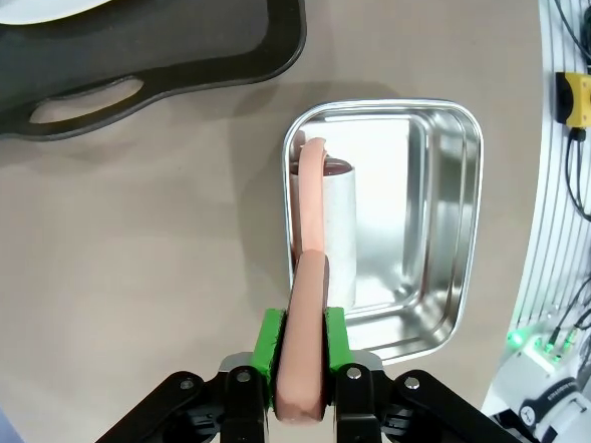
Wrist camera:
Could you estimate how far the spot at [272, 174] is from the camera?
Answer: 24.8 centimetres
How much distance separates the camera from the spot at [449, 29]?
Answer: 23.2 centimetres
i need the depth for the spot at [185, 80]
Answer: 19.9 centimetres
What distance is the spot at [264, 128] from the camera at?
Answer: 23.7 centimetres
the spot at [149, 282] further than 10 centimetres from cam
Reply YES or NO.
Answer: YES
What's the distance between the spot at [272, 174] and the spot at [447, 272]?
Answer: 14.9 centimetres
